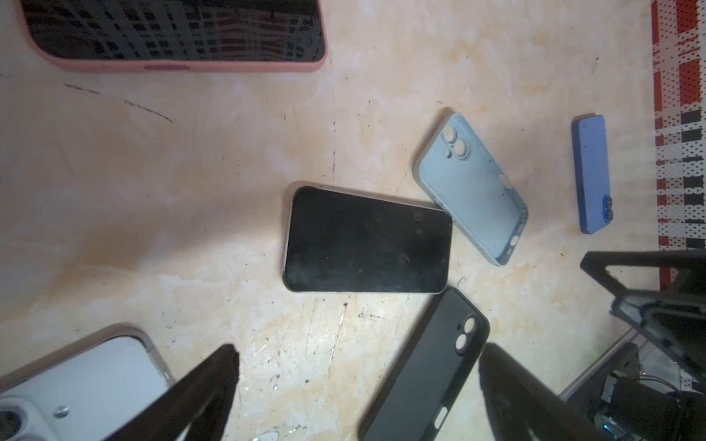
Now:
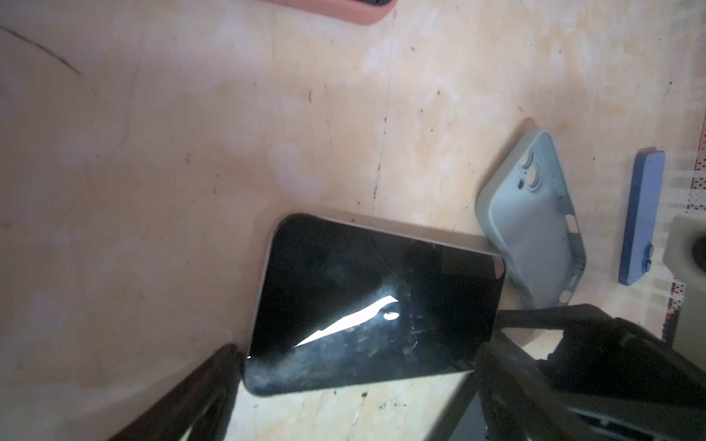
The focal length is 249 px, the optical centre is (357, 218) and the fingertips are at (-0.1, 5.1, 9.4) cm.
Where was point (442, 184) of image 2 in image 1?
[382, 159]
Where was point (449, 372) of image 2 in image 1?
[416, 292]
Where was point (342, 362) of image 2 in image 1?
[339, 276]
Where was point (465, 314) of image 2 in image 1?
[424, 251]
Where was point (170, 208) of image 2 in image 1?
[216, 183]
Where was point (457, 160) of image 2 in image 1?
[391, 143]
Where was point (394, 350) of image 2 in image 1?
[374, 271]
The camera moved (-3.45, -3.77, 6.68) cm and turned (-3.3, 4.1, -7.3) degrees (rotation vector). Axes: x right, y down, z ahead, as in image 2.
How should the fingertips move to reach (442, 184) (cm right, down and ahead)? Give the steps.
In image 1: (382, 159)
Lens distortion: small
Corrected for the turn = (382, 159) rotated by (3.3, -4.1, 7.3) degrees = (373, 147)
Disparity in x = 373 - 442 = -69 px
Pixels from centre = 373 - 357 = 16 px
Depth = (focal length * move right - pixels from centre * move ahead) / disparity = (249 * (-3.45) - 16 * 6.68) / (-69) = (-859.05 - 106.88) / (-69) = -965.93 / (-69) = 14.0 cm
Right of the camera = (x - centre x) * depth / focal length = (442 - 357) * 14.0 / 249 = 4.8 cm
Down from the camera = (y - centre y) * depth / focal length = (184 - 218) * 14.0 / 249 = -1.9 cm
Offset = (right, down, depth) - fingertips = (4.8, -1.9, 14.0) - (-0.1, 5.1, 9.4) = (4.9, -7.0, 4.6) cm
Would the fingertips close on that exact spot? no
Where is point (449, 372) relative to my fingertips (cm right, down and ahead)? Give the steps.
In image 1: (416, 292)
Lens distortion: small
Corrected for the turn = (416, 292) rotated by (3.3, -4.1, 7.3) degrees = (388, 281)
Disparity in y = 281 - 372 = -91 px
Pixels from centre = 281 - 218 = 63 px
Depth = (focal length * move down - pixels from centre * move ahead) / disparity = (249 * (-3.77) - 63 * 6.68) / (-91) = (-938.73 - 420.84) / (-91) = -1359.57 / (-91) = 14.9 cm
Right of the camera ≈ 5.5 cm
Down from the camera ≈ 8.6 cm
Offset = (right, down, depth) - fingertips = (5.5, 8.6, 14.9) - (-0.1, 5.1, 9.4) = (5.6, 3.5, 5.5) cm
Would the fingertips close on that exact spot? no
